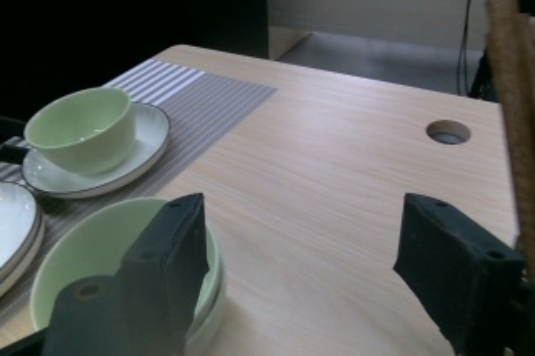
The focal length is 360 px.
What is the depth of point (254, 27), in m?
1.506
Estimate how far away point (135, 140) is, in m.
0.477
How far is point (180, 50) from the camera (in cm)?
69.9
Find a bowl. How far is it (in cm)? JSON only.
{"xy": [85, 110], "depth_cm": 46.2}
